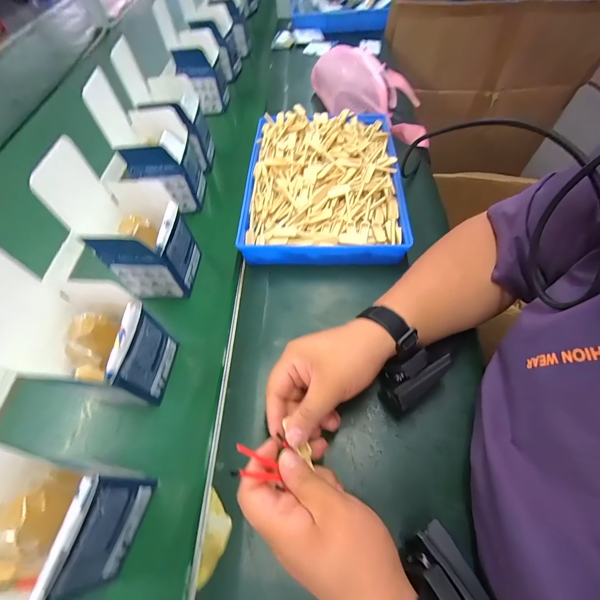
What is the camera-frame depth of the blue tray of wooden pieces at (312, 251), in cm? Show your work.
Edge pixels: (236, 232), (412, 232)
Real size across the line of sight ≈ 27.9 cm
Size in the image = 412 − 236 = 176 px
Focal length ≈ 300 px
Distance = focal length × real size / size in the image = 300 × 27.9 / 176 = 47.6 cm
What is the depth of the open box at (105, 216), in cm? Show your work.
Edge pixels: (52, 146), (192, 290)
Real size across the line of sight ≈ 24.3 cm
Size in the image = √((192 − 52)² + (290 − 146)²) = 201 px
Distance = focal length × real size / size in the image = 300 × 24.3 / 201 = 36.3 cm
